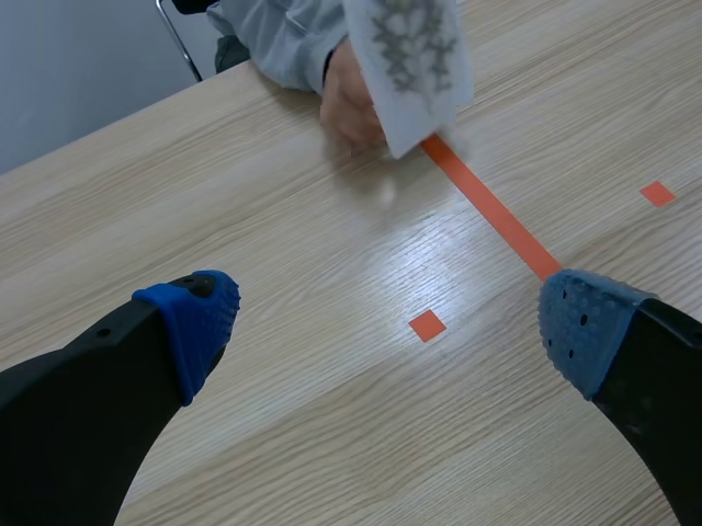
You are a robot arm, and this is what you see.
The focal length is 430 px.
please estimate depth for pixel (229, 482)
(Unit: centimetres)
28.7 centimetres
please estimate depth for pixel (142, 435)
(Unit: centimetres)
8.2 centimetres
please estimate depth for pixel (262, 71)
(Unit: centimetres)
46.1 centimetres
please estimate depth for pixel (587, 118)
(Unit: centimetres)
39.0 centimetres
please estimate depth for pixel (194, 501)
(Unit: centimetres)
28.5 centimetres
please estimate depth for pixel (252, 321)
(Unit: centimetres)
34.1 centimetres
